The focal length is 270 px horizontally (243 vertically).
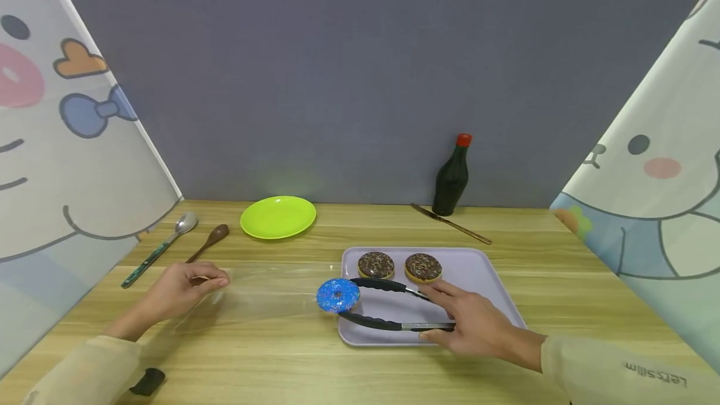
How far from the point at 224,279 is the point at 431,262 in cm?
36.1

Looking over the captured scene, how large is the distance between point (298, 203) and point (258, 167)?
30.5 centimetres

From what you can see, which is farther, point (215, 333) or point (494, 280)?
point (494, 280)

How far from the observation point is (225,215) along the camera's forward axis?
2.174 feet

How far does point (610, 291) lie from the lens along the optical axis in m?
0.50

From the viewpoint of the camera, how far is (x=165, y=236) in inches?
23.00

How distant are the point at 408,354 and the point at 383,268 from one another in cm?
15.5

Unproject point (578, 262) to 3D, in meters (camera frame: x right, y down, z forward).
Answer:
(0.462, 0.139, 0.552)

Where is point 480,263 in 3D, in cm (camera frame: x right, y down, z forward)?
(24.6, 13.7, 53.6)

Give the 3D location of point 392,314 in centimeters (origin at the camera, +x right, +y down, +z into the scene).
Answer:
(5.5, 20.8, 44.4)

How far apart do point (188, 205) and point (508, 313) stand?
0.77m

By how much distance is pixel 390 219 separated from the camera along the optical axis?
2.161 ft

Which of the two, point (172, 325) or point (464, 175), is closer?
point (172, 325)

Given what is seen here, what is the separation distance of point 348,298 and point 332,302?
0.080 ft

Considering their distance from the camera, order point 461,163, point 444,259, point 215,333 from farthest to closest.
point 461,163 → point 444,259 → point 215,333

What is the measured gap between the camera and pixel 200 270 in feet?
1.32

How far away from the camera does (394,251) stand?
1.846 feet

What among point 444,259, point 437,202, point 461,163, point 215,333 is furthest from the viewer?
point 437,202

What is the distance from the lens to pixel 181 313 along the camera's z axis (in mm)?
370

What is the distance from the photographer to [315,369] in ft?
1.23

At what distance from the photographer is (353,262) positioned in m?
0.53

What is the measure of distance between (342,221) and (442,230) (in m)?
0.24

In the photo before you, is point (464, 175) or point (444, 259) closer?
point (444, 259)
